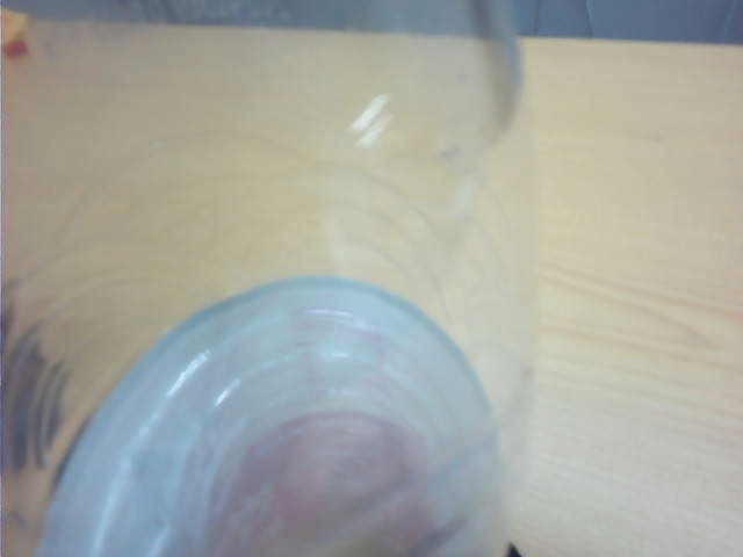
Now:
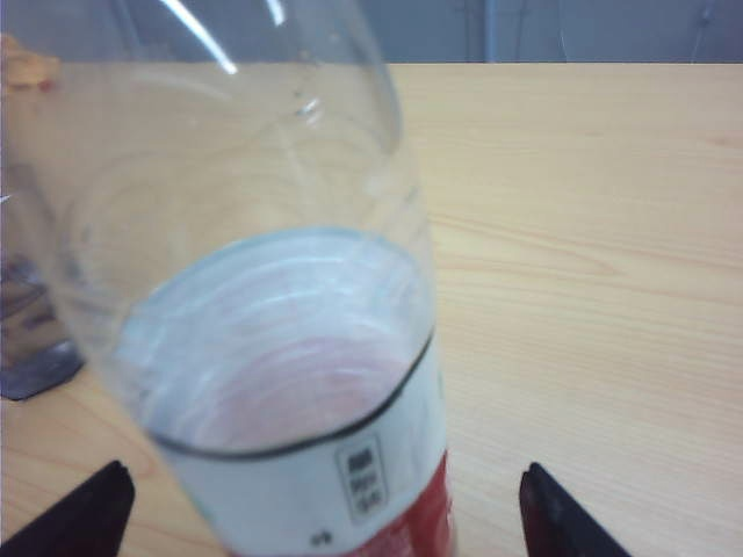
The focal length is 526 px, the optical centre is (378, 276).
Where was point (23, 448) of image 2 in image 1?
out of view
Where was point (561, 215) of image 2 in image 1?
[627, 260]
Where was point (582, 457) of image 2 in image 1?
out of view
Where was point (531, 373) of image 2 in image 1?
[611, 508]
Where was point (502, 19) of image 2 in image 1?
out of view
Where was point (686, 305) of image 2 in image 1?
out of view
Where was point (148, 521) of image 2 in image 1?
out of view
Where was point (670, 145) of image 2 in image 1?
out of view
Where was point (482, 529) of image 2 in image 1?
out of view
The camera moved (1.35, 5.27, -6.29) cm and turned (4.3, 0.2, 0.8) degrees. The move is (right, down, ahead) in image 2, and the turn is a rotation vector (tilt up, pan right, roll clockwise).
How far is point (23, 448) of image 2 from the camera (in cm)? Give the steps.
Same point in image 1: out of view, so can't triangulate
Depth: about 25.5 cm
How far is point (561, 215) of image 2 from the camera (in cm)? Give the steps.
Same point in image 1: (627, 260)
Lens distortion: small
With the camera's turn undone = (627, 260) rotated by (-4.3, -0.2, -0.8) degrees = (625, 296)
Parallax in y = 296 - 215 = 81 px
Pixels from centre = 296 - 276 = 20 px
Depth = (focal length * move down - pixels from centre * move ahead) / parallax = (526 * 5.27 - 20 * (-6.29)) / 81 = (2772.02 - (-125.8)) / 81 = 2897.82 / 81 = 35.8 cm
